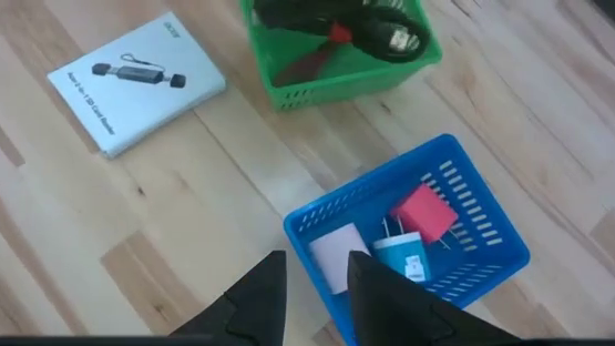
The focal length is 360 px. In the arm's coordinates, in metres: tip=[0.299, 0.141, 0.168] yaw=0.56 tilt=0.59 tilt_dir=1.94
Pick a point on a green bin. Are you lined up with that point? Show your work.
Green bin: pixel (357, 75)
Going straight down, the gripper lands at: (268, 274)
Offset right in the picture ≈ 0.063 m
Offset up in the picture ≈ 0.154 m
Picture right, in the arm's axes = (cos(yaw), sin(yaw)) = (cos(0.56), sin(0.56)) = (0.847, 0.531)
Picture up, in the arm's axes = (-sin(yaw), cos(yaw)) = (-0.531, 0.847)
Move = offset right × picture right + offset up × picture up = 0.063 × (0.847, 0.531) + 0.154 × (-0.531, 0.847) = (-0.028, 0.164) m
Goal = tip + move = (0.299, 0.141) + (-0.028, 0.164) = (0.271, 0.305) m
Distance to move = √((-0.028)² + 0.164²) = 0.166 m
Lined up (within 0.02 m)? 0.166 ≥ 0.02, so no
